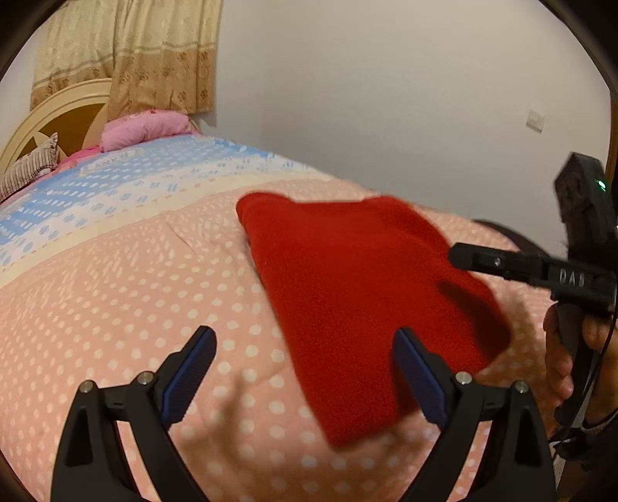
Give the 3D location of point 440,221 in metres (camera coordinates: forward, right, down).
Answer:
(0.440, 0.294, -0.096)

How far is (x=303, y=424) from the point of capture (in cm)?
12.9

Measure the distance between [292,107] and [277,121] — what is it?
21.4 centimetres

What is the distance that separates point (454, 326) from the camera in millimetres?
145

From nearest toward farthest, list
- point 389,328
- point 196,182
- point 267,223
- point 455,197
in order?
1. point 389,328
2. point 267,223
3. point 196,182
4. point 455,197

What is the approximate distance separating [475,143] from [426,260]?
1163 millimetres

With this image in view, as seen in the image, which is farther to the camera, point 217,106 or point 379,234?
point 217,106

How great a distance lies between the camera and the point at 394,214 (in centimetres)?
25.1

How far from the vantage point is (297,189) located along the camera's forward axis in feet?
1.51

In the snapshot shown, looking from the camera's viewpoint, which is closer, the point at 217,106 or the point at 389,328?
the point at 389,328

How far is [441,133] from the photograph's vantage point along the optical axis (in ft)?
3.08

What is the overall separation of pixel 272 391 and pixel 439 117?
1.36 m

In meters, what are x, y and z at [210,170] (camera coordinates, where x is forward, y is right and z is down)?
(0.518, -0.224, -0.235)

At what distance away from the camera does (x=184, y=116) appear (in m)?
1.05

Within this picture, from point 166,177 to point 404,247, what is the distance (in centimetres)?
52.4

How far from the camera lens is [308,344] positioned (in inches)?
5.36

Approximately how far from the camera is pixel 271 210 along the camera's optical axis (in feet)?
0.79

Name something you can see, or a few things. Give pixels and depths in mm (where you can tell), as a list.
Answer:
- pink pillow (147,127): 902 mm
- headboard (46,123)
- striped cushion (27,170)
- bed (115,293): 190 mm
- red garment (362,293): 158 mm
- patterned curtain (127,54)
